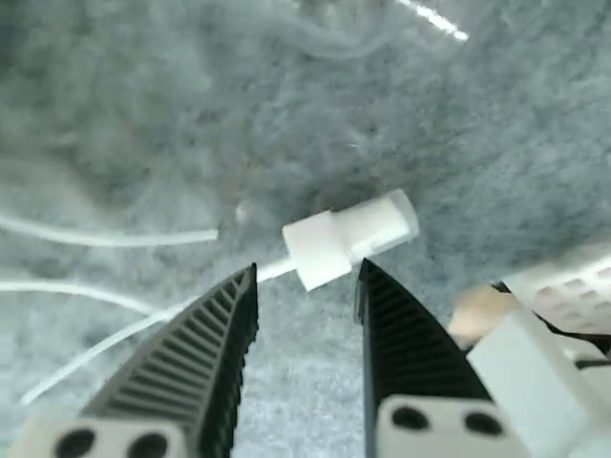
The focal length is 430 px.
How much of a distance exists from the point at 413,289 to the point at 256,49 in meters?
0.10

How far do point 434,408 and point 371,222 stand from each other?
2.78 inches

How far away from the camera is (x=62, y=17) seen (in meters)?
0.12

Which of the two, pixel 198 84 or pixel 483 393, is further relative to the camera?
pixel 198 84

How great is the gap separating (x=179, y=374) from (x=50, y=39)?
0.10 metres

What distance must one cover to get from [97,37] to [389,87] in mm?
86

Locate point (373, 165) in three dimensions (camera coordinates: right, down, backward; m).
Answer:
(0.023, -0.022, -0.142)

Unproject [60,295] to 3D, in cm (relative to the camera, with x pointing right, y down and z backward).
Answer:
(-8.8, 2.2, -15.6)

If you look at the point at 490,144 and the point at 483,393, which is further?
the point at 490,144

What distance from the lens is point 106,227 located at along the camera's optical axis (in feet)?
0.48

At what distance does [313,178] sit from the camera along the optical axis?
0.472 ft

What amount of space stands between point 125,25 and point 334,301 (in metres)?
0.11

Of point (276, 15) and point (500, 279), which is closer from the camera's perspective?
point (276, 15)

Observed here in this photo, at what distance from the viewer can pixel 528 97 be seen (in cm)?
13.6

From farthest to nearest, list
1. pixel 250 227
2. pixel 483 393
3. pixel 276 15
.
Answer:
pixel 250 227 → pixel 276 15 → pixel 483 393

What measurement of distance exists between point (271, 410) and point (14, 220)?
12.5 centimetres

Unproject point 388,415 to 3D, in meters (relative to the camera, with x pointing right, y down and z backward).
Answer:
(0.014, 0.031, -0.074)

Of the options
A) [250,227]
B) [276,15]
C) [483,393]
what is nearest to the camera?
[483,393]

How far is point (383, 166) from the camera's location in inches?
5.62

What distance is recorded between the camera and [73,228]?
0.477 ft

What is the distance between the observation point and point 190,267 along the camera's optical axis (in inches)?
6.08

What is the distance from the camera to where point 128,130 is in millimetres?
134

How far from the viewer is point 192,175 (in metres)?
0.14
